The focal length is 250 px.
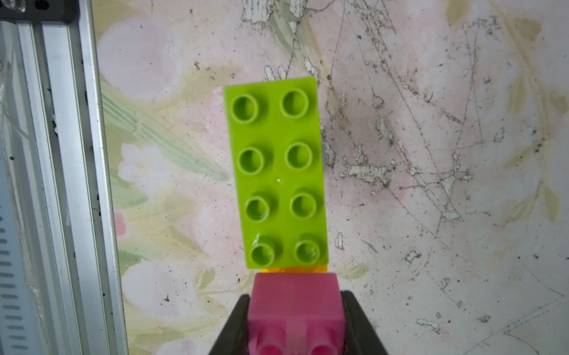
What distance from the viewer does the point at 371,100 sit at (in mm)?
187

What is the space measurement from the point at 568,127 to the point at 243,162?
0.248 m

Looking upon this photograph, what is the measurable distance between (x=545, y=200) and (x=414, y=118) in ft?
0.406

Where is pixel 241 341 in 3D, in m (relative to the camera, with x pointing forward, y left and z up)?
(0.078, 0.013, -0.046)

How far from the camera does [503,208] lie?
0.198 m

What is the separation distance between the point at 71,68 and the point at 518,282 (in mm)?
409

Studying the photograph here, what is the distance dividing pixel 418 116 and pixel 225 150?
15.5 centimetres

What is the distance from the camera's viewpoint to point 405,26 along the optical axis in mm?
173

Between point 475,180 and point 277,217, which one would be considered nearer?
point 277,217

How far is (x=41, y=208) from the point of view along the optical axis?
23.2 cm

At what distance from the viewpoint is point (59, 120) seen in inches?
8.38

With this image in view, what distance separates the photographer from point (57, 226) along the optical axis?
9.27 inches

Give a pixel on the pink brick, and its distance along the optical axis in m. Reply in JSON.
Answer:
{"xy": [296, 318], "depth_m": 0.081}

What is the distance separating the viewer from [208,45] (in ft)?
0.620

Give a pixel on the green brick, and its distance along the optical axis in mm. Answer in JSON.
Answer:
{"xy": [280, 171], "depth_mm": 86}

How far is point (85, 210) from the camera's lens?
23.1 cm

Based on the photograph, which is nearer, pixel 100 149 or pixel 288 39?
pixel 288 39

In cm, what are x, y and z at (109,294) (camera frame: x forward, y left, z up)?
(25.2, 16.9, -10.5)

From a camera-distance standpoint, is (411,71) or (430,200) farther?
(430,200)
